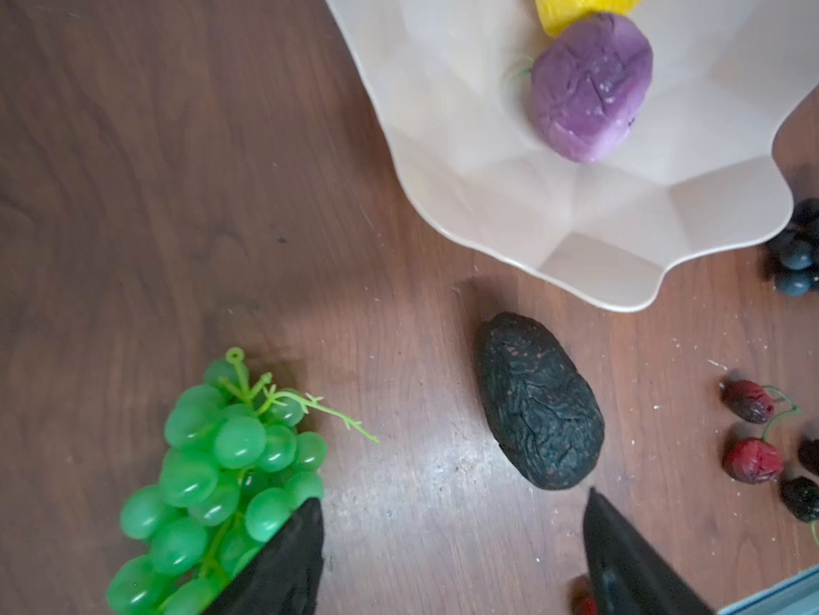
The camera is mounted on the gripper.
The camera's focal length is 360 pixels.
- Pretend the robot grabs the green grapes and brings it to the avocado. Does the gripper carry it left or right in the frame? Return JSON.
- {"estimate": "right"}
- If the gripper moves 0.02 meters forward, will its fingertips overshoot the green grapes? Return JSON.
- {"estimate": false}
